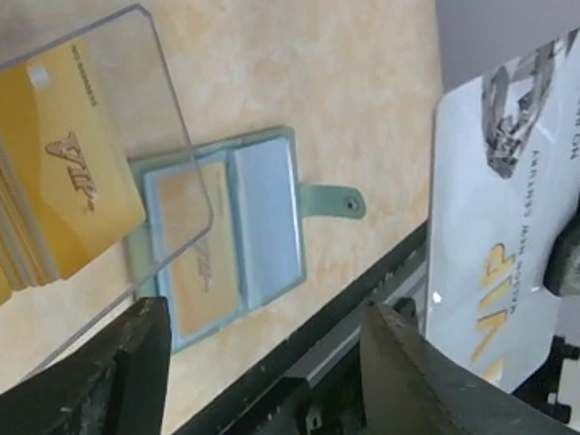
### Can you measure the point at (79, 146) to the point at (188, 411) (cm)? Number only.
17.4

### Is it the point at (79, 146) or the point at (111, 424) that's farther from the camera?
point at (79, 146)

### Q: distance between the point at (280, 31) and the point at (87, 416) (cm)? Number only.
39.2

